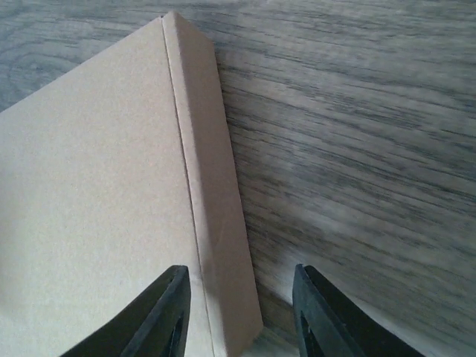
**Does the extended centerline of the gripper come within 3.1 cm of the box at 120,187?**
No.

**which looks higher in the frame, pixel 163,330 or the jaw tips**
The jaw tips.

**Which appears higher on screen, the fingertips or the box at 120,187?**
The box at 120,187.

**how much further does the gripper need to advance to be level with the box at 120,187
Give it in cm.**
About 3.5 cm.

